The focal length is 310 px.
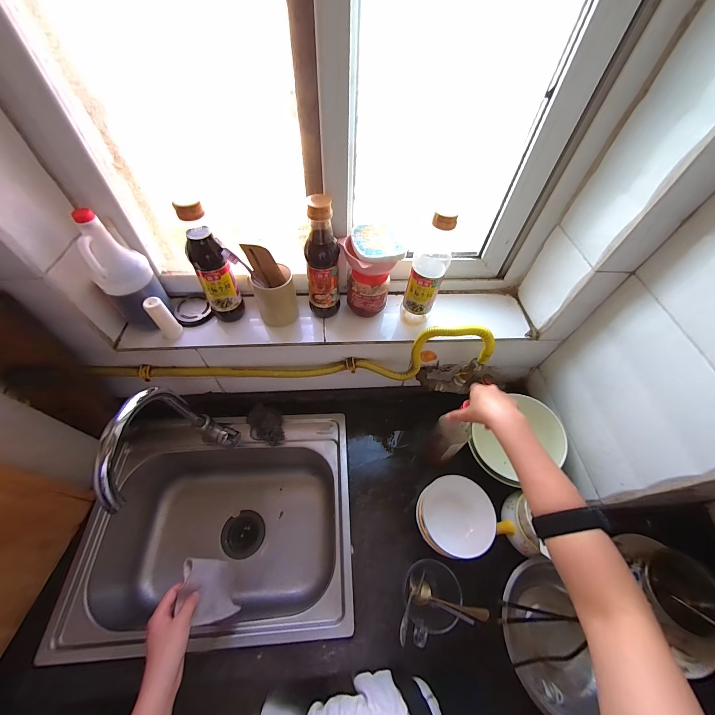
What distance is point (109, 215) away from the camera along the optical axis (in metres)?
0.51

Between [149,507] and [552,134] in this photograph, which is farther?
[149,507]

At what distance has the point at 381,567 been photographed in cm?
63.3

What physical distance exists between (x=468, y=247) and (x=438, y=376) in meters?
0.30

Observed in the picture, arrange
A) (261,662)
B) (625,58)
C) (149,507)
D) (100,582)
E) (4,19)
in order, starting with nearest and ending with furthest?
(4,19)
(625,58)
(261,662)
(100,582)
(149,507)

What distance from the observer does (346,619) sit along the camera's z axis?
57.9 cm

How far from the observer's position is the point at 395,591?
614 millimetres

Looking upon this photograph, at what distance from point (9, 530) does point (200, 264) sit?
522 millimetres

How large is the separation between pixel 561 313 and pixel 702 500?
56.2cm

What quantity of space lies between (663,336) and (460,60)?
0.53 meters

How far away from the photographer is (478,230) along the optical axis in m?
0.64

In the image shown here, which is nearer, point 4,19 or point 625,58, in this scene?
point 4,19

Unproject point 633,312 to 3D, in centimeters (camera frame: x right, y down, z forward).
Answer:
(47.3, -7.7, 53.1)

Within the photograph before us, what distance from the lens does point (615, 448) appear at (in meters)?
0.58

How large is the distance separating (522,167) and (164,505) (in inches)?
42.78

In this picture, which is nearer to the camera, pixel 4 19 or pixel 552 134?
pixel 4 19

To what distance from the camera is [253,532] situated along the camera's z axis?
0.83m

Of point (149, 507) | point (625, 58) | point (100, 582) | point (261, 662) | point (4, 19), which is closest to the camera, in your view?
point (4, 19)

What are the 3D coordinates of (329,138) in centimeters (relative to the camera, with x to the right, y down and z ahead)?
(-4.1, -31.4, 44.3)

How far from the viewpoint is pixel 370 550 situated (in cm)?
64.6

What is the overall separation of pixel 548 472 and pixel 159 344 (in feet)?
2.28

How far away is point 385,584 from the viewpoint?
2.030 ft

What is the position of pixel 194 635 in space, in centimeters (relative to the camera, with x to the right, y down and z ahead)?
(-28.9, 49.2, 54.8)
